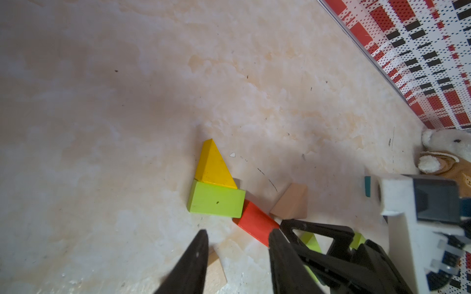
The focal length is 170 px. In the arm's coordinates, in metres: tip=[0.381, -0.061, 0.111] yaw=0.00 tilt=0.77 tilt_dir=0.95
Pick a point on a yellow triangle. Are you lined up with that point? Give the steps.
Yellow triangle: pixel (213, 173)
Spot straight below the gripper: (197, 209)
Offset right in the image ≈ 0.010 m
Offset up in the image ≈ 0.034 m
Image right, in the arm's axes = (cos(yaw), sin(yaw)) = (cos(0.00), sin(0.00)) = (1.000, 0.000)
Image up, in the arm's axes = (-sin(yaw), cos(yaw)) = (0.000, 1.000)
Move = offset right × image right + offset up × image up = 0.010 × (1.000, 0.000) + 0.034 × (0.000, 1.000) = (0.010, 0.034) m
Target = tip + move = (0.381, -0.061) + (0.010, 0.034) = (0.391, -0.027) m
Length of the move = √(0.010² + 0.034²) = 0.035 m
Lined up (within 0.02 m)? 0.035 ≥ 0.02, so no
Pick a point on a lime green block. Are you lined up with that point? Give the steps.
Lime green block: pixel (216, 200)
Spot straight below the gripper: (197, 209)
Offset right in the image ≈ 0.020 m
Offset up in the image ≈ 0.006 m
Image right, in the arm's axes = (cos(yaw), sin(yaw)) = (cos(0.00), sin(0.00)) = (1.000, 0.000)
Image up, in the arm's axes = (-sin(yaw), cos(yaw)) = (0.000, 1.000)
Move = offset right × image right + offset up × image up = 0.020 × (1.000, 0.000) + 0.006 × (0.000, 1.000) = (0.020, 0.006) m
Target = tip + move = (0.381, -0.061) + (0.020, 0.006) = (0.401, -0.055) m
Length of the move = √(0.020² + 0.006²) = 0.021 m
Lined up (within 0.02 m)? 0.021 ≥ 0.02, so no
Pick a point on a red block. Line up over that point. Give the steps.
Red block: pixel (255, 223)
Spot straight below the gripper: (197, 209)
Offset right in the image ≈ 0.069 m
Offset up in the image ≈ -0.022 m
Image right, in the arm's axes = (cos(yaw), sin(yaw)) = (cos(0.00), sin(0.00)) = (1.000, 0.000)
Image up, in the arm's axes = (-sin(yaw), cos(yaw)) = (0.000, 1.000)
Move = offset right × image right + offset up × image up = 0.069 × (1.000, 0.000) + (-0.022) × (0.000, 1.000) = (0.069, -0.022) m
Target = tip + move = (0.381, -0.061) + (0.069, -0.022) = (0.450, -0.083) m
Length of the move = √(0.069² + (-0.022)²) = 0.072 m
Lined up already (within 0.02 m)? 0.072 ≥ 0.02, so no
